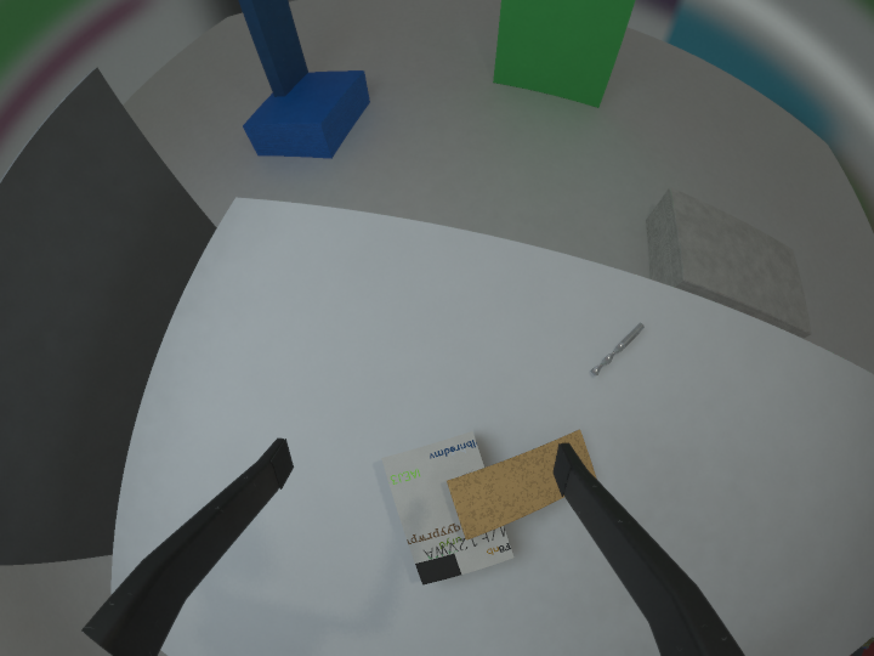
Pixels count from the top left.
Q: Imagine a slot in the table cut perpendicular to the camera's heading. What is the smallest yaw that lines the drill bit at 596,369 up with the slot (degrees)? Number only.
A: 36
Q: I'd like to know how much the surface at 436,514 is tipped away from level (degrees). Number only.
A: 0
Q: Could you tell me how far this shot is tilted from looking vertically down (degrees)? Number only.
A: 21
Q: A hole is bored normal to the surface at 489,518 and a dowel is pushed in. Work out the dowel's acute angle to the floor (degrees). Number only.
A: 76
